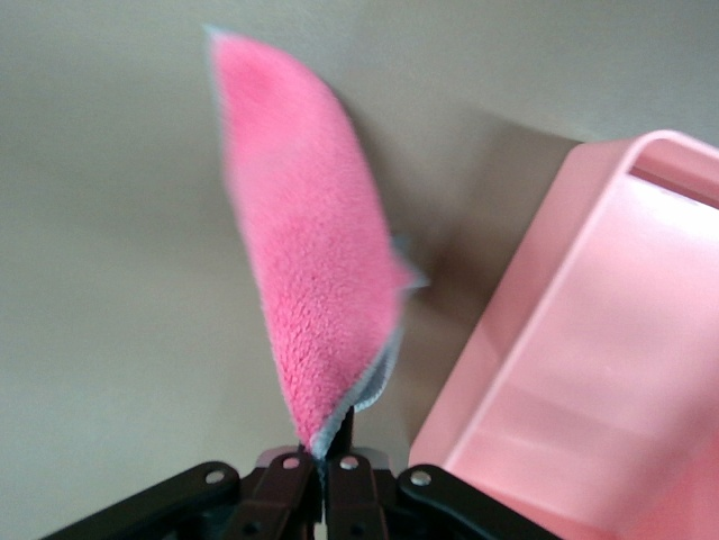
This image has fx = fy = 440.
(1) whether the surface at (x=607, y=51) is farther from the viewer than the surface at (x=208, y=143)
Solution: no
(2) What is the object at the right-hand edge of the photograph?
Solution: A pink plastic bin
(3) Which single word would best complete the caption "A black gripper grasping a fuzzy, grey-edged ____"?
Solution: Cloth
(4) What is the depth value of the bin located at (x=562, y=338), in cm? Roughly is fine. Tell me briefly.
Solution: About 34 cm.
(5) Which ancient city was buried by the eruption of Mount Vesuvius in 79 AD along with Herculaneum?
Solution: The ancient Roman city of Pompeii was buried by that eruption.
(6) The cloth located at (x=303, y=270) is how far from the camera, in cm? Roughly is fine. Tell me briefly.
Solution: Maybe 17 cm.
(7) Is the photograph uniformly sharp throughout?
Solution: No, parts of the photograph are somewhat blurred, including the upper end of the item held by the gripper.
